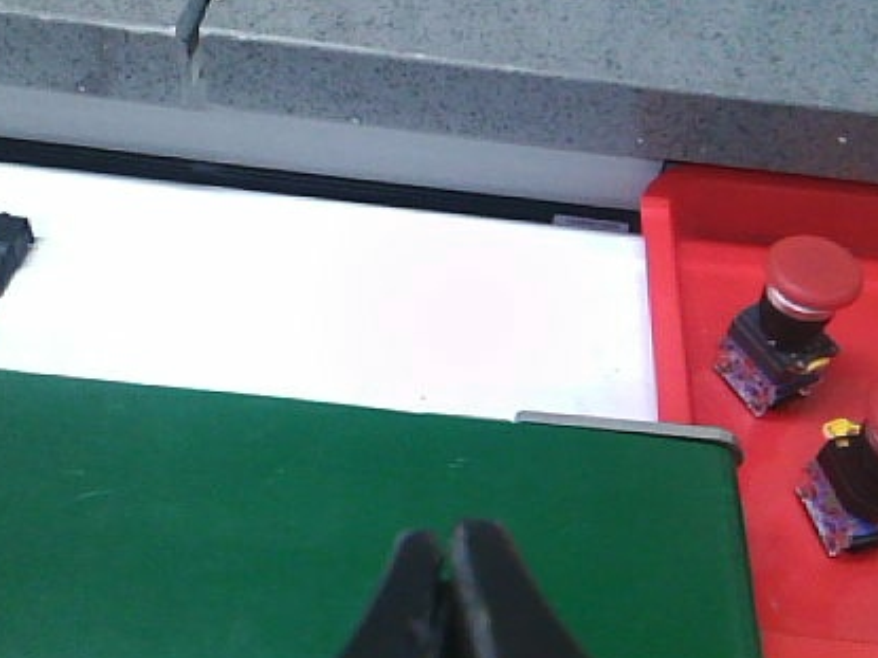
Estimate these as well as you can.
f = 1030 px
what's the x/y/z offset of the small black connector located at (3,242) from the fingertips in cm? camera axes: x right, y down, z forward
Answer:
[-20.6, -7.0, 35.7]
